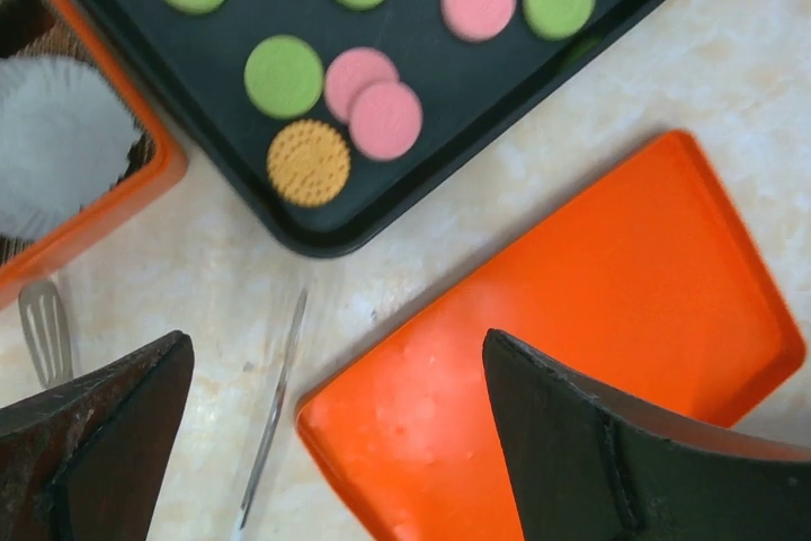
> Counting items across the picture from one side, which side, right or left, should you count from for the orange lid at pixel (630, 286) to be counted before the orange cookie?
Right
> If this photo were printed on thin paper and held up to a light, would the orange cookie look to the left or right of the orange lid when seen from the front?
Left
